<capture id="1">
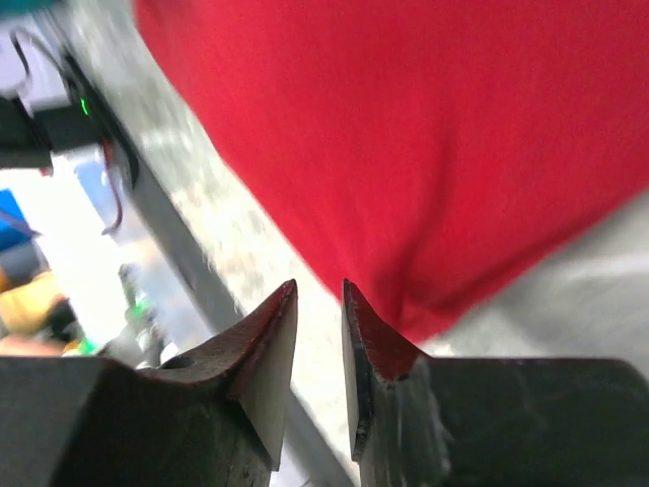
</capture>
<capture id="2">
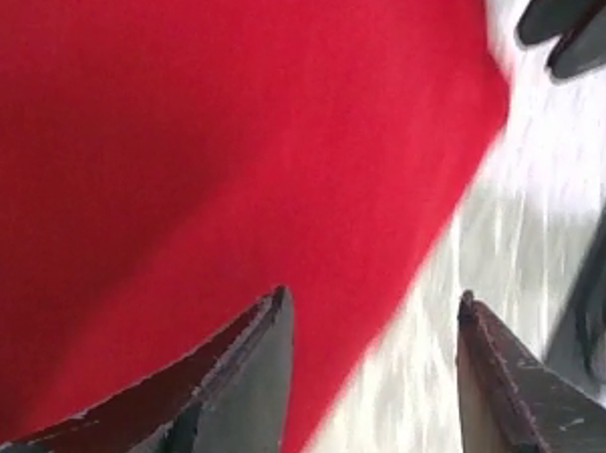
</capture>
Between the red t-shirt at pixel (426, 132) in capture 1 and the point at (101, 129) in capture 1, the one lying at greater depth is the point at (101, 129) in capture 1.
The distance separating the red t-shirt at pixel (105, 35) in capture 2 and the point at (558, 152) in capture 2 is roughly 348 millimeters.
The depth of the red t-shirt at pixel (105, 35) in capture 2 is 178 millimeters.
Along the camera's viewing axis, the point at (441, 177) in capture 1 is 133 millimeters out.
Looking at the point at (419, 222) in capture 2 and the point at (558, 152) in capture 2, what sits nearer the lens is the point at (419, 222) in capture 2.
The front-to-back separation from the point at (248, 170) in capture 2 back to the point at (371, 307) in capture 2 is 64 millimeters.
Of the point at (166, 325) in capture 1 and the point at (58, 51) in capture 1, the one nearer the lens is the point at (58, 51) in capture 1.
